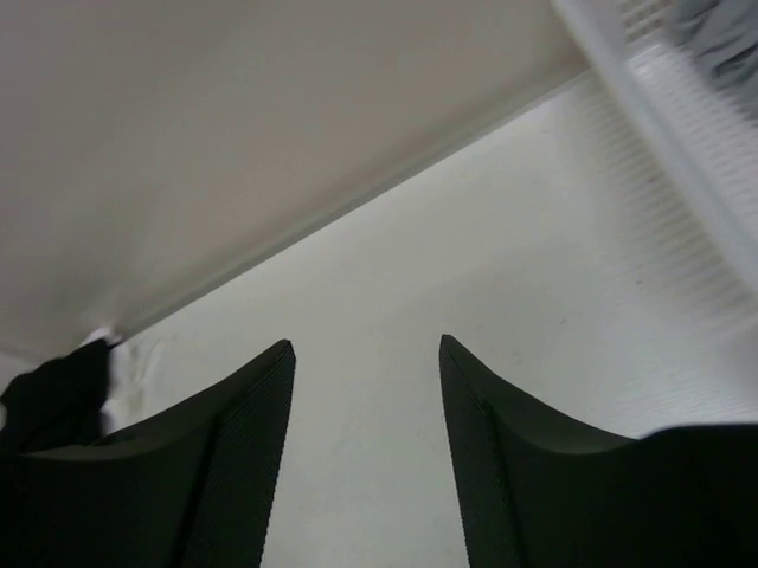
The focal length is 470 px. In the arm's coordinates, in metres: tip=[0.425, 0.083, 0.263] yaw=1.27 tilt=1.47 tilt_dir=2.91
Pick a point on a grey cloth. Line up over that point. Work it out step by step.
Grey cloth: at (717, 30)
Where the gripper would land: (572, 473)
Error right in the picture ≈ 0.189 m
Error up in the picture ≈ 0.293 m
Picture right, in the arm's axes = (cos(yaw), sin(yaw)) = (cos(1.27), sin(1.27)) = (0.296, 0.955)
Picture up, in the arm's axes = (-sin(yaw), cos(yaw)) = (-0.955, 0.296)
Move = error right · picture right + error up · picture up = 0.189 · (0.296, 0.955) + 0.293 · (-0.955, 0.296) = (-0.224, 0.267) m
New position = tip + move = (0.425, 0.083) + (-0.224, 0.267) = (0.201, 0.350) m
Length of the move = √((-0.224)² + 0.267²) = 0.349 m
Lined up to begin with (within 0.02 m)? 0.349 ≥ 0.02, so no
